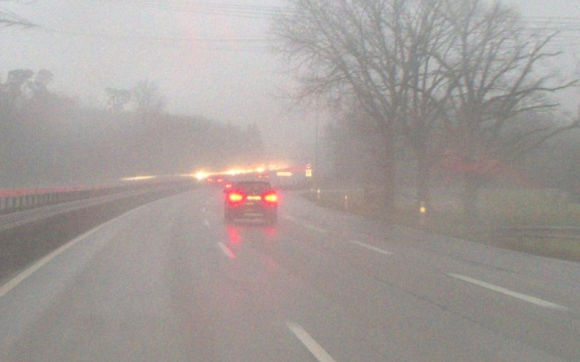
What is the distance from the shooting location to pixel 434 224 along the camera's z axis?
48224mm

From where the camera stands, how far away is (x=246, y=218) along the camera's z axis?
4304cm

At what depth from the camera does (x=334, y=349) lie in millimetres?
11248

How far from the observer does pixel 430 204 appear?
4841cm

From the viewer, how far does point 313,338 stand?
466 inches
